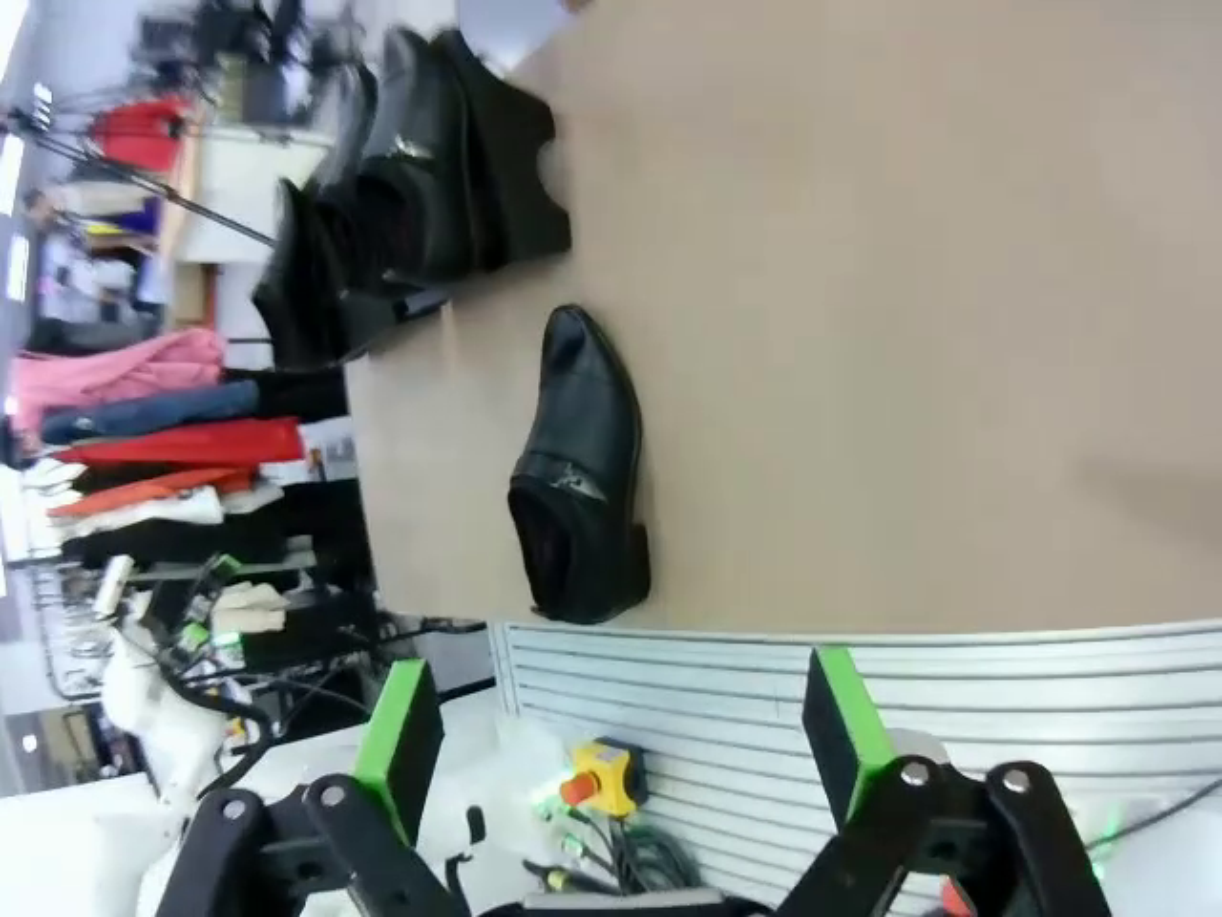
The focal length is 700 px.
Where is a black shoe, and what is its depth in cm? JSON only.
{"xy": [575, 476], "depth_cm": 54.8}
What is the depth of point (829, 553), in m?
0.468
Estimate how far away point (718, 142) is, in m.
0.493
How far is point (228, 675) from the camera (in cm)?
263.8
